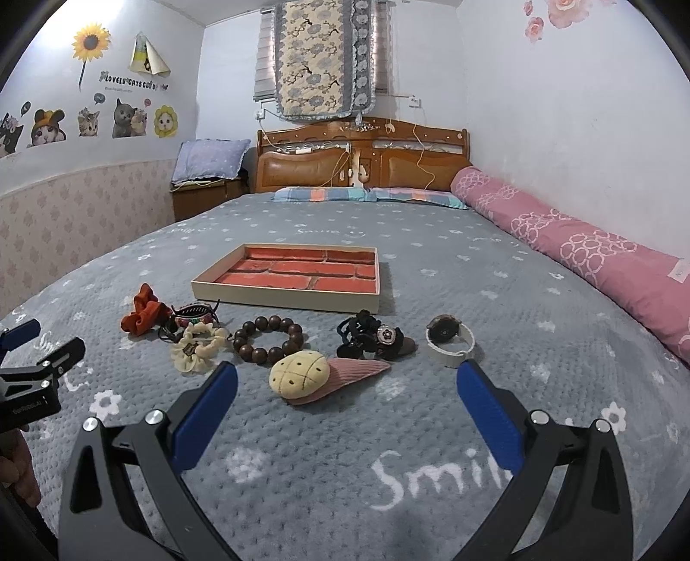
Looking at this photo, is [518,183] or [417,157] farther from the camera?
[417,157]

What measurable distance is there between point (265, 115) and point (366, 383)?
2428 mm

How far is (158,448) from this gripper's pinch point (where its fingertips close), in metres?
0.097

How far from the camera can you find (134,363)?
26.2cm

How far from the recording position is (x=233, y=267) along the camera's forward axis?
569 mm

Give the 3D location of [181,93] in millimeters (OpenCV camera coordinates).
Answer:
(-1524, -1744, 1621)

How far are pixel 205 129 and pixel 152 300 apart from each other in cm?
246.9

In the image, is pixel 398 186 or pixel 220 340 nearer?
pixel 220 340

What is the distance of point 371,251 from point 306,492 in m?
0.522

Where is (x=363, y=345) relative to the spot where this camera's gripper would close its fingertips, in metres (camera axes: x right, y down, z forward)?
(0.019, 0.035, 0.171)

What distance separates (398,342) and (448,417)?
114 mm

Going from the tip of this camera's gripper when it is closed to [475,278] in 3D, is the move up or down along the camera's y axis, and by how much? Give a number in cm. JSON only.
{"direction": "up", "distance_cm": 4.6}

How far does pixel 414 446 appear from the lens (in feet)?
0.631

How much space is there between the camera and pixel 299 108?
1822mm

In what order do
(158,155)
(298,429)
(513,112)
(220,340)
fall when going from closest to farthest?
1. (298,429)
2. (220,340)
3. (513,112)
4. (158,155)

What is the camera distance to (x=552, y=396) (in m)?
0.214

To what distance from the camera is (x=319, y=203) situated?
1533 mm

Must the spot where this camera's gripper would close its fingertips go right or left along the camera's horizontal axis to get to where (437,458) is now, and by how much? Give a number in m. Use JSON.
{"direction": "right", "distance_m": 0.075}

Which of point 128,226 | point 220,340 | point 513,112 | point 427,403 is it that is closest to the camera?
point 427,403

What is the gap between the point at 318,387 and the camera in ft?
0.758

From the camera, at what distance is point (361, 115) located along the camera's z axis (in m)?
1.757

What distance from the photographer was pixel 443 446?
0.188 m

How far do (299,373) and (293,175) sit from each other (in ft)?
6.615

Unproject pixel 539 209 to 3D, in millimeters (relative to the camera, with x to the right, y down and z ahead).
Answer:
(855, -326, 920)

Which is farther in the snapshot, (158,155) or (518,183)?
(158,155)

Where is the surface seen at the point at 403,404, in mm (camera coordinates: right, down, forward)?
(55, 119, 238)

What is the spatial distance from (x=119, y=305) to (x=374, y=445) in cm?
51.5
